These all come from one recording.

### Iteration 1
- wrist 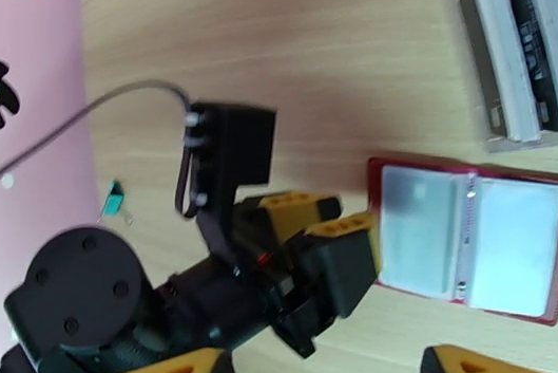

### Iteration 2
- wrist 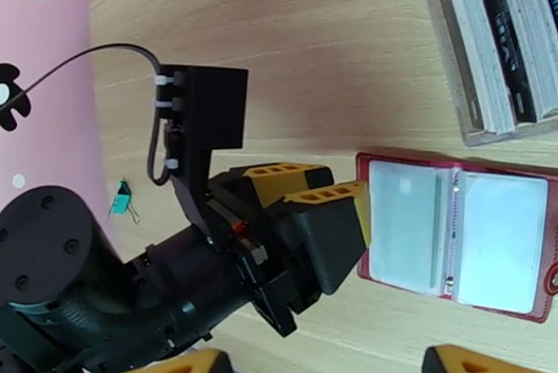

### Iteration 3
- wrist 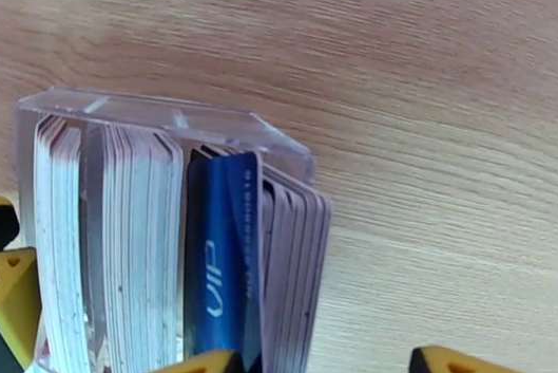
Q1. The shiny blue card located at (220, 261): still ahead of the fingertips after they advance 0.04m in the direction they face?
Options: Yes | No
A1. No

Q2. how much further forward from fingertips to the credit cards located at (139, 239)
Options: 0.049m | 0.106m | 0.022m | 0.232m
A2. 0.022m

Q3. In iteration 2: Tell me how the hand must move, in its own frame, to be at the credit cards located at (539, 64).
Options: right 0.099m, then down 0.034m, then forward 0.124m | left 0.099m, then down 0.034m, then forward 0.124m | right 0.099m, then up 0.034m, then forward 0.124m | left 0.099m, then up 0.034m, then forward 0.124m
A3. right 0.099m, then up 0.034m, then forward 0.124m

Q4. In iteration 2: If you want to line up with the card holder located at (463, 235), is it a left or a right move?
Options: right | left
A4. right

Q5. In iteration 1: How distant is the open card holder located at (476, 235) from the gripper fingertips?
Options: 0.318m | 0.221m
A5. 0.221m

